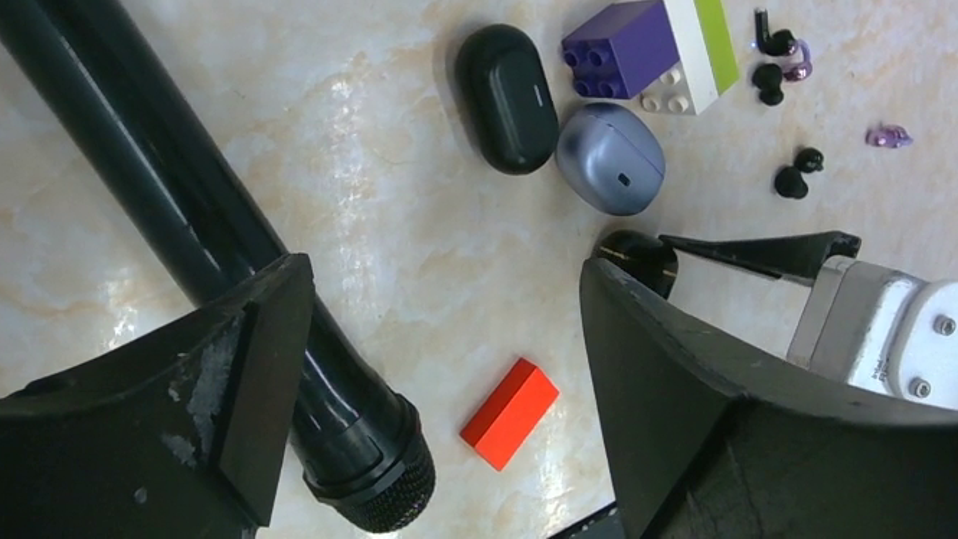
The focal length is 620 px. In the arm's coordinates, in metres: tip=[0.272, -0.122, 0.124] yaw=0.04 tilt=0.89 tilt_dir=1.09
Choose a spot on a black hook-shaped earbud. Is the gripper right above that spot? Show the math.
Black hook-shaped earbud: pixel (775, 45)
Going straight down, the gripper lands at: (292, 211)
Error right in the picture: about 0.299 m
Error up in the picture: about 0.080 m
Picture right, in the arm's axes = (cos(yaw), sin(yaw)) = (cos(0.04), sin(0.04)) = (0.999, 0.040)
Picture up, in the arm's axes = (-sin(yaw), cos(yaw)) = (-0.040, 0.999)
Move = error right * picture right + error up * picture up = 0.299 * (0.999, 0.040) + 0.080 * (-0.040, 0.999) = (0.296, 0.092) m
New position = tip + move = (0.272, -0.122) + (0.296, 0.092) = (0.568, -0.030) m
Length of the move = sqrt(0.296^2 + 0.092^2) = 0.310 m
Lined up (within 0.02 m)? 0.310 >= 0.02, so no
